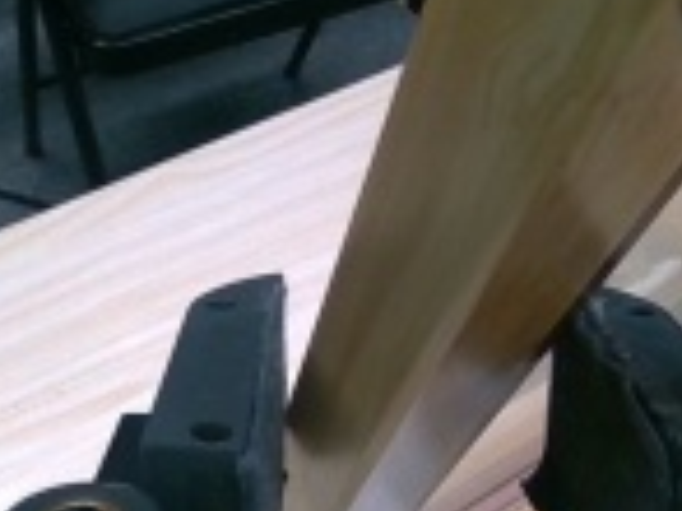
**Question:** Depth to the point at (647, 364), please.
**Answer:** 8.7 centimeters

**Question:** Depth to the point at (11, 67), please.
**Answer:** 165.5 centimeters

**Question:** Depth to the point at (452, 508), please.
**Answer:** 25.9 centimeters

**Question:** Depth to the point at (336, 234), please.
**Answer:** 45.2 centimeters

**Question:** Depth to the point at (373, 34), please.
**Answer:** 171.7 centimeters

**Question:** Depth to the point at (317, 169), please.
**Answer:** 48.4 centimeters

